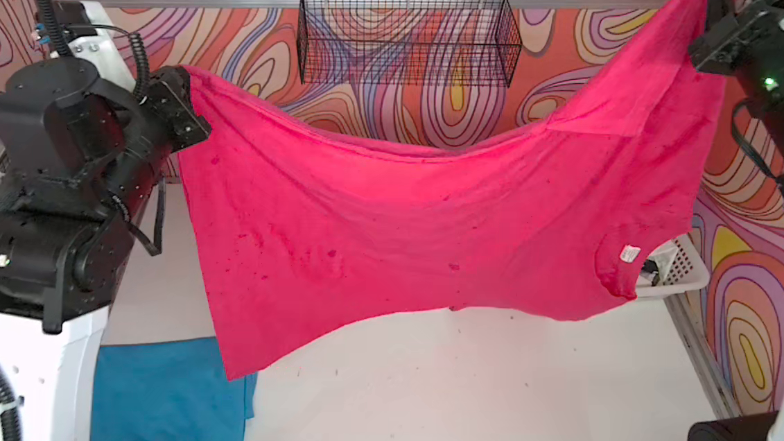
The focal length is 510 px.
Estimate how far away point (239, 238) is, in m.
0.67
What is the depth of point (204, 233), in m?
0.62
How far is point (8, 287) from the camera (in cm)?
33.7
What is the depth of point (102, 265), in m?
0.35
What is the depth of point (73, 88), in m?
0.33
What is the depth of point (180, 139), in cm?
47.1
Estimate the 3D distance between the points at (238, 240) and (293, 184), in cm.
11.0
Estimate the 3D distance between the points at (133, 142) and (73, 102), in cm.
8.5
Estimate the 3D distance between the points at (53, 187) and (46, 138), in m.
0.05
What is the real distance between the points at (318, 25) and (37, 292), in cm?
80.4
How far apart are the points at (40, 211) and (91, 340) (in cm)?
10.3
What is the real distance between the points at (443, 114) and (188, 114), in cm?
79.8
